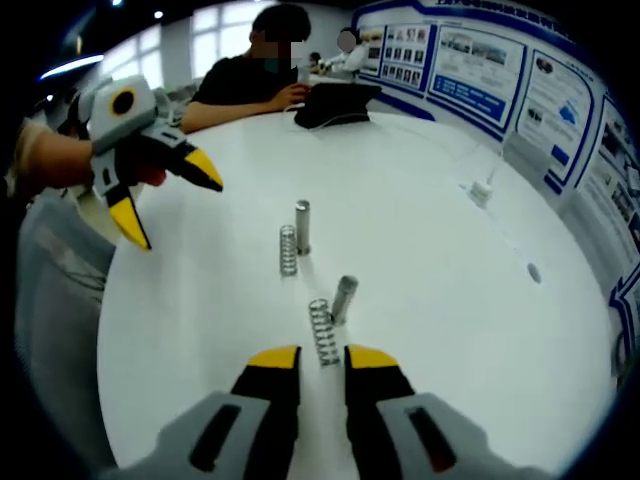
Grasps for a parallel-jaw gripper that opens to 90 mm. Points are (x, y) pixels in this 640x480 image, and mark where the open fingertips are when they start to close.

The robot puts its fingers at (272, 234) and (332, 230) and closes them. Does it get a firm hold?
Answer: Yes

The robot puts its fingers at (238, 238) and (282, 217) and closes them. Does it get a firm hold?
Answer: No

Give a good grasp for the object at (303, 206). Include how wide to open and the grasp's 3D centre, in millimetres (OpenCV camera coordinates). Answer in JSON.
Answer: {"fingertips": [[273, 236], [327, 220]], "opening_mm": 52, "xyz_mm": [-20, -17, 188]}

